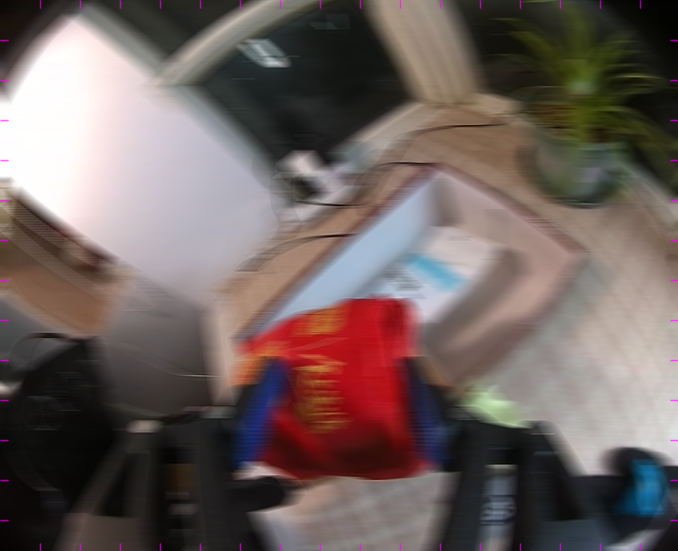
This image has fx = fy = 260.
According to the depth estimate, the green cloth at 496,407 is 20.6 cm from the camera.
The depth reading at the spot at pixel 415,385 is 9.2 cm.
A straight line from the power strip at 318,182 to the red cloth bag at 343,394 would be 39.9 cm long.
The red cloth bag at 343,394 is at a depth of 10.3 cm.
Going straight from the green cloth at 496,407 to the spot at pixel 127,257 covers 60.7 cm.
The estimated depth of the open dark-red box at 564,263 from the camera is 16.4 cm.
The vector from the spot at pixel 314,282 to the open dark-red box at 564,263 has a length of 25.3 cm.
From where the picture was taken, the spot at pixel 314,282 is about 28.5 cm away.
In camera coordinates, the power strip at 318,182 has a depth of 42.3 cm.
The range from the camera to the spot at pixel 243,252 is 49.5 cm.
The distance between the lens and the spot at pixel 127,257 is 37.1 cm.
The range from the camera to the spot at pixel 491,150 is 33.4 cm.
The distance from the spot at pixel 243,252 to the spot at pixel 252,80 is 33.7 cm.
